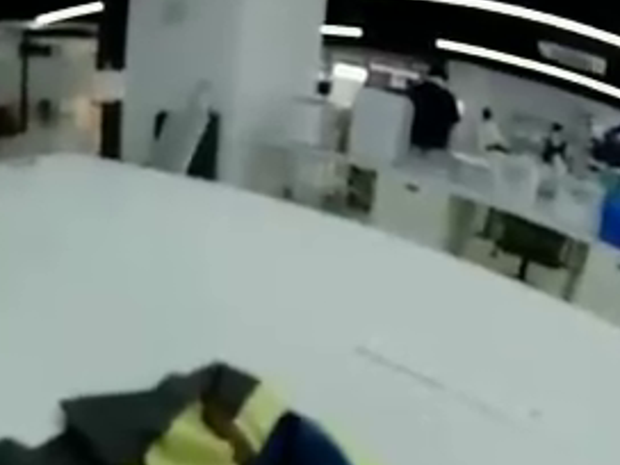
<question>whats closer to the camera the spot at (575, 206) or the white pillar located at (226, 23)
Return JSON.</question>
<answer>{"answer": "spot at (575, 206)"}</answer>
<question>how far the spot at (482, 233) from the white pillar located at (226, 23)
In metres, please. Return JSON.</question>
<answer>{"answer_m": 2.18}</answer>
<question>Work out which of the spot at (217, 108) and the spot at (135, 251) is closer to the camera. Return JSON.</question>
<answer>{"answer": "spot at (135, 251)"}</answer>
